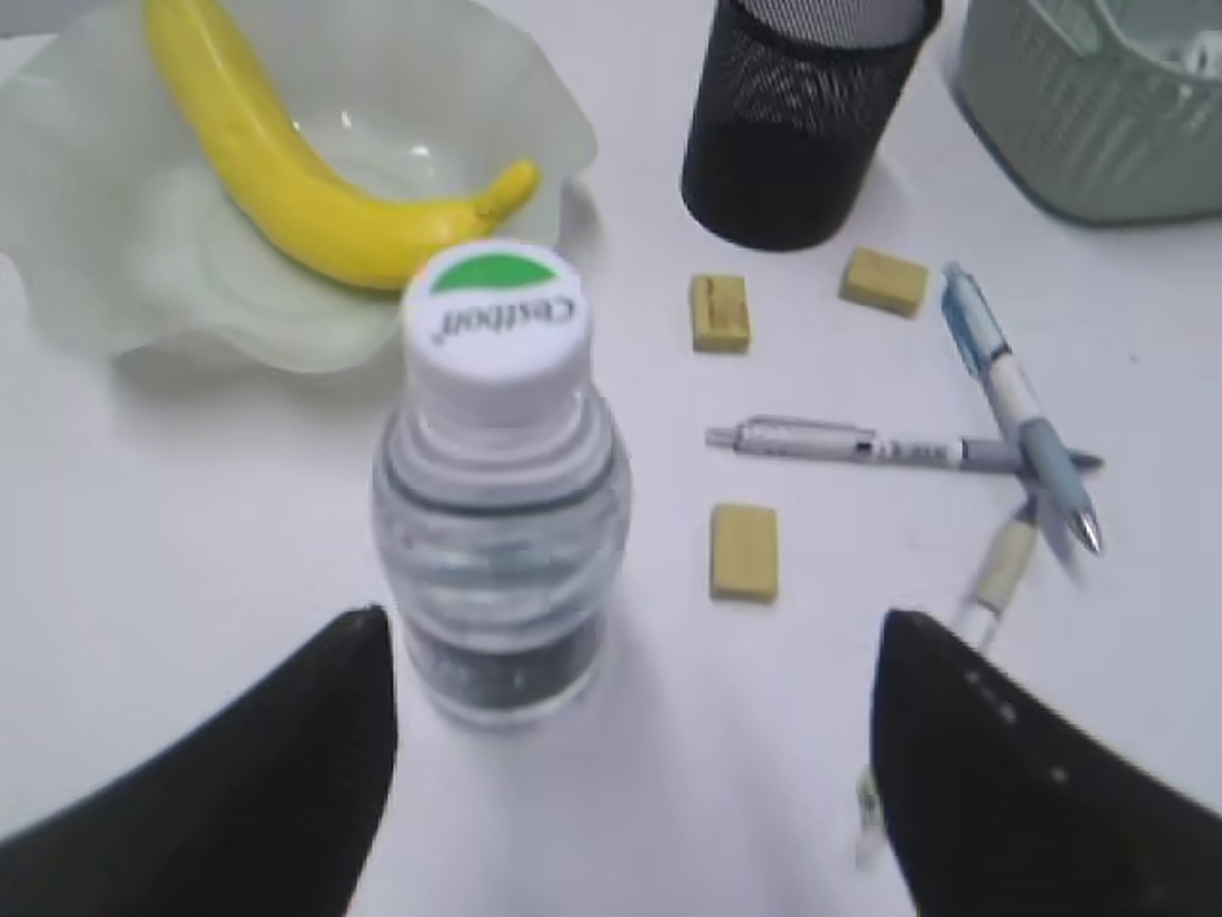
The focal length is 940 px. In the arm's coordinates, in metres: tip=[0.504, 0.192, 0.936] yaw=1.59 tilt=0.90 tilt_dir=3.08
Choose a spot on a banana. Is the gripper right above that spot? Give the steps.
Banana: pixel (363, 239)
Going straight down, the gripper lands at: (561, 850)
Offset right in the picture ≈ -0.078 m
Offset up in the picture ≈ 0.195 m
Picture right, in the arm's axes = (cos(yaw), sin(yaw)) = (cos(1.59), sin(1.59)) = (-0.019, 1.000)
Picture up, in the arm's axes = (-sin(yaw), cos(yaw)) = (-1.000, -0.019)
Move = offset right × picture right + offset up × picture up = -0.078 × (-0.019, 1.000) + 0.195 × (-1.000, -0.019) = (-0.194, -0.082) m
New position = tip + move = (0.504, 0.192) + (-0.194, -0.082) = (0.310, 0.110) m
Distance to move = √((-0.194)² + (-0.082)²) = 0.211 m
Lined up (within 0.02 m)? 0.211 ≥ 0.02, so no
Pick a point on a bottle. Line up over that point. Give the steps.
Bottle: pixel (503, 482)
Going straight down, the gripper lands at: (561, 850)
Offset right in the picture ≈ -0.019 m
Offset up in the picture ≈ 0.042 m
Picture right, in the arm's axes = (cos(yaw), sin(yaw)) = (cos(1.59), sin(1.59)) = (-0.019, 1.000)
Picture up, in the arm's axes = (-sin(yaw), cos(yaw)) = (-1.000, -0.019)
Move = offset right × picture right + offset up × picture up = -0.019 × (-0.019, 1.000) + 0.042 × (-1.000, -0.019) = (-0.042, -0.020) m
New position = tip + move = (0.504, 0.192) + (-0.042, -0.020) = (0.462, 0.172) m
Distance to move = √((-0.042)² + (-0.020)²) = 0.047 m
Lined up already (within 0.02 m)? 0.047 ≥ 0.02, so no
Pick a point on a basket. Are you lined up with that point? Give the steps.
Basket: pixel (1079, 90)
Going straight down, the gripper lands at: (561, 850)
Offset right in the picture ≈ 0.191 m
Offset up in the picture ≈ 0.271 m
Picture right, in the arm's axes = (cos(yaw), sin(yaw)) = (cos(1.59), sin(1.59)) = (-0.019, 1.000)
Picture up, in the arm's axes = (-sin(yaw), cos(yaw)) = (-1.000, -0.019)
Move = offset right × picture right + offset up × picture up = 0.191 × (-0.019, 1.000) + 0.271 × (-1.000, -0.019) = (-0.275, 0.186) m
New position = tip + move = (0.504, 0.192) + (-0.275, 0.186) = (0.229, 0.378) m
Distance to move = √((-0.275)² + 0.186²) = 0.332 m
Lined up (within 0.02 m)? 0.332 ≥ 0.02, so no
